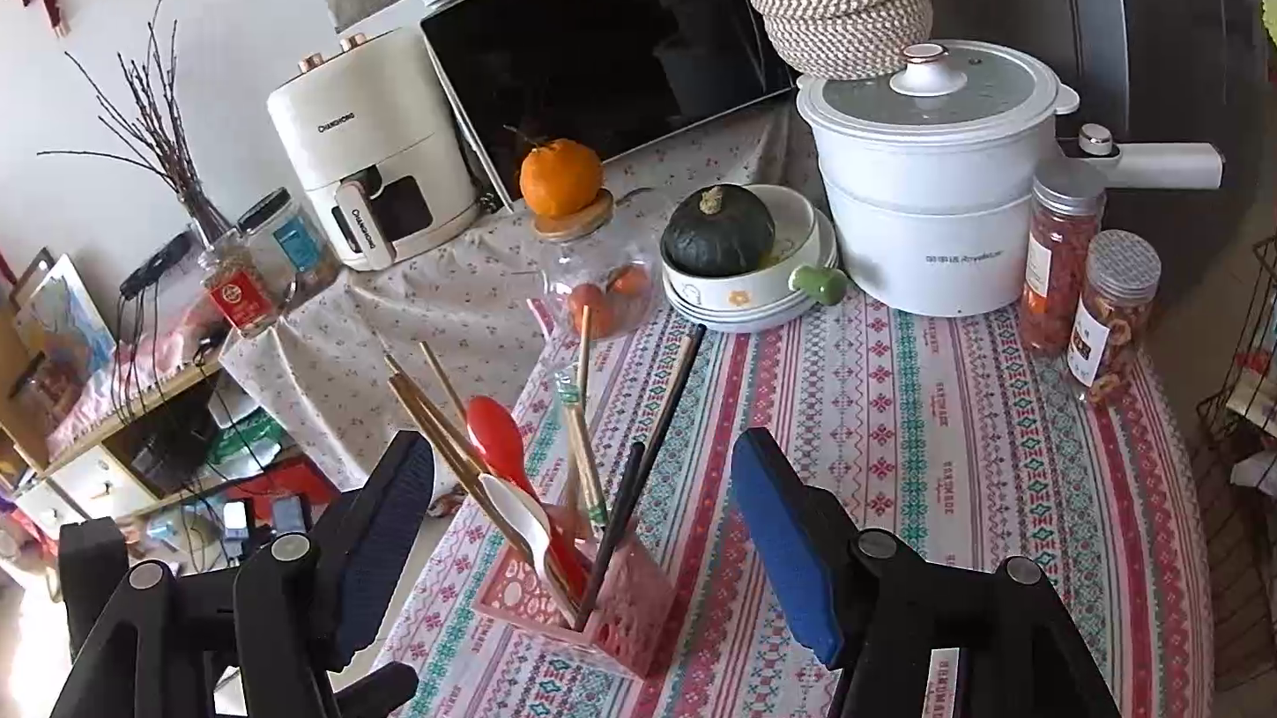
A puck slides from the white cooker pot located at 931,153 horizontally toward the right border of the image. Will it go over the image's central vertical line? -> no
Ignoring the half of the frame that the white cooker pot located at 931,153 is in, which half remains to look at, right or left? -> left
